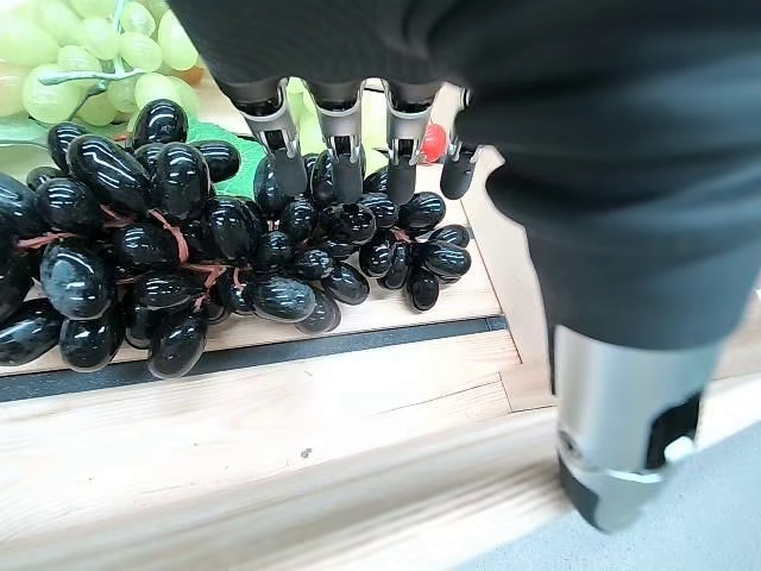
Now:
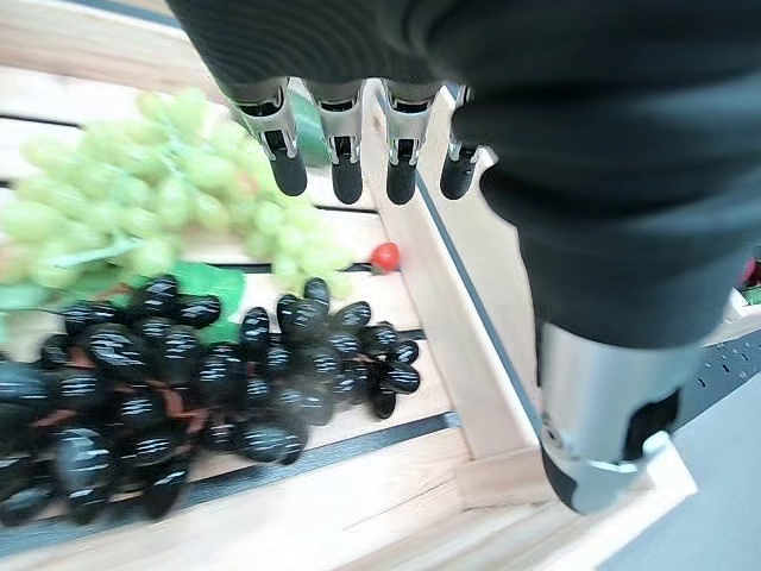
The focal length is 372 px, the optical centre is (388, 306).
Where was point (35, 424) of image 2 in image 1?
[22, 244]
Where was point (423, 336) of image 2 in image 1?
[470, 229]
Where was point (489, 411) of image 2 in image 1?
hidden
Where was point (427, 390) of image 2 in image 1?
[473, 286]
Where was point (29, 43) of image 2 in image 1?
out of view
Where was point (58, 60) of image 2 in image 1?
out of view
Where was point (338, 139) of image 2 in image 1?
on the gripper
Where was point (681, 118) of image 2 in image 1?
on the gripper
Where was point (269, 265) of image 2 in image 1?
hidden
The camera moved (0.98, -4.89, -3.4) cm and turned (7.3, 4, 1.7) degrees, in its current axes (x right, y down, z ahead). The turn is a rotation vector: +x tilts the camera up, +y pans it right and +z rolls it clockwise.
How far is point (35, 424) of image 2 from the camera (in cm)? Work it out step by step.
Same point in image 1: (22, 244)
Lens distortion: small
With the camera's turn undone = (22, 244) rotated by (-7.3, -4, -1.7) degrees = (-29, 301)
Parallax in y = 301 - 424 = -123 px
Pixels from centre = 301 - 306 = -5 px
Depth = (focal length · move down - pixels from centre · move ahead) / parallax = (372 · (-4.89) - (-5) · (-3.4)) / (-123) = (-1819.08 - 17) / (-123) = -1836.08 / (-123) = 14.9 cm
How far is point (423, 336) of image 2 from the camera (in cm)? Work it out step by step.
Same point in image 1: (470, 229)
Lens distortion: small
With the camera's turn undone = (470, 229) rotated by (-7.3, -4, -1.7) degrees = (440, 276)
Parallax in y = 276 - 336 = -60 px
Pixels from centre = 276 - 306 = -30 px
Depth = (focal length · move down - pixels from centre · move ahead) / parallax = (372 · (-4.89) - (-30) · (-3.4)) / (-60) = (-1819.08 - 102) / (-60) = -1921.08 / (-60) = 32.0 cm
